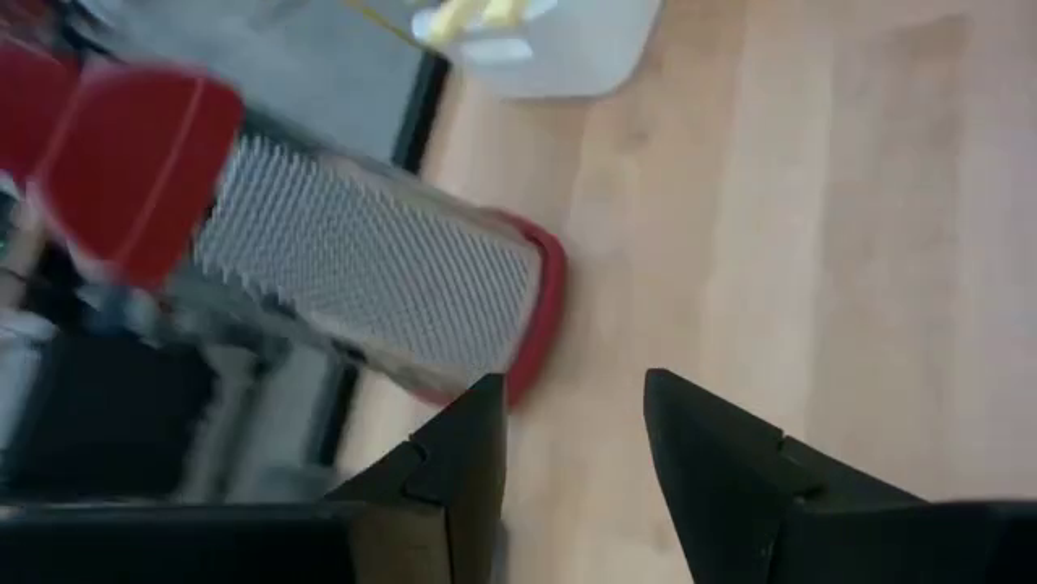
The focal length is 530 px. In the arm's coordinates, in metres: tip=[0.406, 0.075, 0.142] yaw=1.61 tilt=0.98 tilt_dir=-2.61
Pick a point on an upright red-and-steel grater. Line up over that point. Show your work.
Upright red-and-steel grater: pixel (349, 260)
Going straight down, the gripper lands at: (751, 475)
Error right in the picture ≈ -0.106 m
Error up in the picture ≈ 0.075 m
Picture right, in the arm's axes = (cos(yaw), sin(yaw)) = (cos(1.61), sin(1.61)) = (-0.039, 0.999)
Picture up, in the arm's axes = (-sin(yaw), cos(yaw)) = (-0.999, -0.039)
Move = error right * picture right + error up * picture up = -0.106 * (-0.039, 0.999) + 0.075 * (-0.999, -0.039) = (-0.071, -0.109) m
Target = tip + move = (0.406, 0.075) + (-0.071, -0.109) = (0.335, -0.034) m
Length of the move = sqrt((-0.071)^2 + (-0.109)^2) = 0.130 m
Lined up before the move (within 0.02 m)? 0.130 >= 0.02, so no
